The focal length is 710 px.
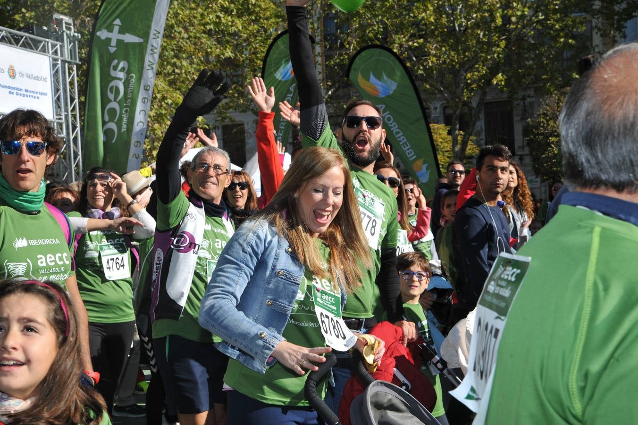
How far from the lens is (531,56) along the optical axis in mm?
27000

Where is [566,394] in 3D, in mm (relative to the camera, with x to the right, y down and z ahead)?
(453, 333, 1300)

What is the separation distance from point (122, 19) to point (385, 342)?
8077 mm

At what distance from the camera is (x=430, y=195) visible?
1098 centimetres

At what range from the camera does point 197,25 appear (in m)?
20.4

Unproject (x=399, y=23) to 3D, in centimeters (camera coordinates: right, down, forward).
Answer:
(284, -664, 2488)

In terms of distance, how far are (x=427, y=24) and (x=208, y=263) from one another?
22.7 meters

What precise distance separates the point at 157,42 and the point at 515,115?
34.9 metres

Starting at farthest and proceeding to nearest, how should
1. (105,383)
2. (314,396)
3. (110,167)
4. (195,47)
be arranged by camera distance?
(195,47)
(110,167)
(105,383)
(314,396)

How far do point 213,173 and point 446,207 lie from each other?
3.54 meters

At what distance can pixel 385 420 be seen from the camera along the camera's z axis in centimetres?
256

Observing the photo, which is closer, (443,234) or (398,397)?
(398,397)

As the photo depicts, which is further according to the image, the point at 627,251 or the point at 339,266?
the point at 339,266

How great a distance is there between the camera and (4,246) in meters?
3.48

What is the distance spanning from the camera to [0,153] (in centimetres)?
366

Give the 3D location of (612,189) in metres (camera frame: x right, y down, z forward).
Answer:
(0.57, -0.04, 1.37)

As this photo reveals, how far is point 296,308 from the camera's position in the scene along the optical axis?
3010 millimetres

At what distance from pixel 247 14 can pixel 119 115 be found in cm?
1400

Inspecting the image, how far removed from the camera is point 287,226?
308 centimetres

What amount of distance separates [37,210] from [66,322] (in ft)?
4.55

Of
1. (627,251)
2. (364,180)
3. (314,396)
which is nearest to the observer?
(627,251)

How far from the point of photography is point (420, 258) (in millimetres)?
5457

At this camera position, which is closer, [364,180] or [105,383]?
[364,180]
